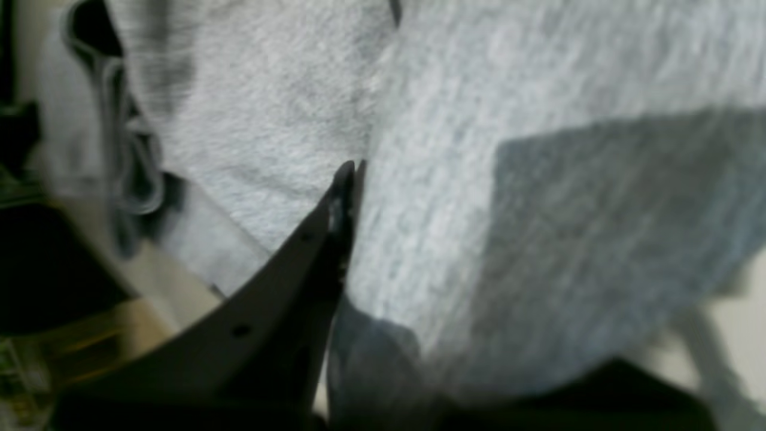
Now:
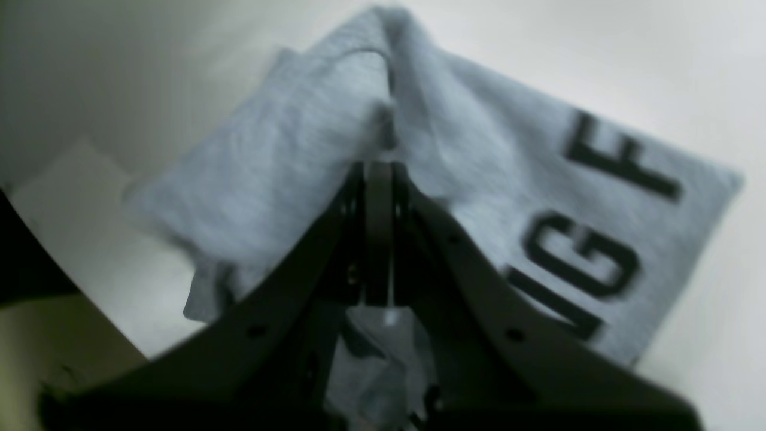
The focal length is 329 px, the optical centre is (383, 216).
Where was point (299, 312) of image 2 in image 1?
on the gripper
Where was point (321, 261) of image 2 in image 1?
on the gripper
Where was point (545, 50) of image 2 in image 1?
out of view
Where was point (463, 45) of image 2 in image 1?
out of view
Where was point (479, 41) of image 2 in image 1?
out of view
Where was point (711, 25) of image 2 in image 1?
out of view
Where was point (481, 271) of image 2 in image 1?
on the gripper
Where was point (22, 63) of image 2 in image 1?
out of view
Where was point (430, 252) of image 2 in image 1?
on the gripper
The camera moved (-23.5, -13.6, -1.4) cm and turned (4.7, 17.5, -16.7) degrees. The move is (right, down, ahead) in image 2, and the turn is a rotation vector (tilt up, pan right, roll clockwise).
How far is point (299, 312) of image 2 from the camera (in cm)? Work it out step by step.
Same point in image 1: it moves with the camera, so can't triangulate
Depth ≈ 6.1 cm
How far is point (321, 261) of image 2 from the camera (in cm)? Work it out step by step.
Same point in image 1: it moves with the camera, so can't triangulate
Depth ≈ 7.5 cm
